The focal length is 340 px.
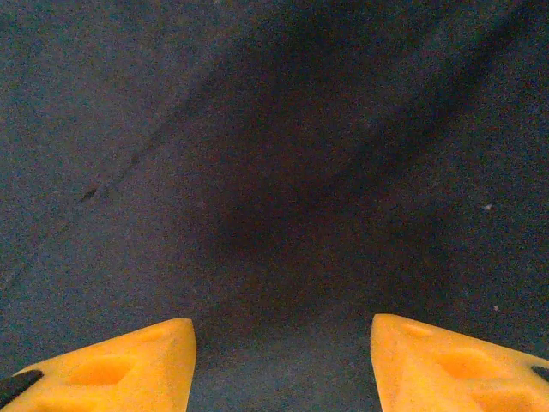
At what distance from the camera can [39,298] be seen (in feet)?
0.51

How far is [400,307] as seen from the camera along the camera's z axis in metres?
0.10

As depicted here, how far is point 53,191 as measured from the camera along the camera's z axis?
15.1 centimetres

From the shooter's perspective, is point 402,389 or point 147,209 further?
point 147,209

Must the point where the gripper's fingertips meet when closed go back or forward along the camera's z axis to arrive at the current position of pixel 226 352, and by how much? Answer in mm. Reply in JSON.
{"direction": "forward", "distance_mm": 30}

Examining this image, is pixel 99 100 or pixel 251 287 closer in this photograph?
pixel 251 287

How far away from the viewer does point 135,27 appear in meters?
0.13

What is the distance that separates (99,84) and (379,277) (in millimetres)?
134

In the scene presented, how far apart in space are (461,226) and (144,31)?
13.5 centimetres

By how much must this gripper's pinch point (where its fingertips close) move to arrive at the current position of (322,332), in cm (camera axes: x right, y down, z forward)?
(1.4, 0.6, 1.9)

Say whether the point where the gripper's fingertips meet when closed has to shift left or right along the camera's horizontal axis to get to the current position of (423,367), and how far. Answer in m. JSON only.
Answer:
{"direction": "right", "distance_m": 0.026}

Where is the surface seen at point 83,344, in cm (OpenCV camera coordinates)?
(-8.3, 5.9, 14.6)

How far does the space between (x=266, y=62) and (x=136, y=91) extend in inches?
2.20

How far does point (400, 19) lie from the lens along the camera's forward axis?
3.99 inches

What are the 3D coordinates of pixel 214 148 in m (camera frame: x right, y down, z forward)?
(-0.022, -0.022, 0.123)

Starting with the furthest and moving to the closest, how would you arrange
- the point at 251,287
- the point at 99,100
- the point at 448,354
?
the point at 99,100 > the point at 251,287 > the point at 448,354

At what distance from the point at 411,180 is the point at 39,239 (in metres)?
0.16

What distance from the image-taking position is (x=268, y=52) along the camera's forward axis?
11.6cm

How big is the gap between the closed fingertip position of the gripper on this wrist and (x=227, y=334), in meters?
0.04

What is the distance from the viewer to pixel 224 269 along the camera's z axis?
12.3cm

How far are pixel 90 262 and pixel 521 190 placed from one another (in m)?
0.16

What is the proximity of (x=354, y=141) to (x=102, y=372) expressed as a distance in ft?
0.30

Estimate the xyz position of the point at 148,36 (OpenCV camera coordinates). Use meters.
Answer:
(-0.049, -0.068, 0.133)

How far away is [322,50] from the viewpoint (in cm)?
11.0

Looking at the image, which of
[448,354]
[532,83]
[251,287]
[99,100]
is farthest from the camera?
[99,100]

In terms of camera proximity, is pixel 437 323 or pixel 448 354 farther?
pixel 437 323

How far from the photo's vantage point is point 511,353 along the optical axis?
0.218 ft
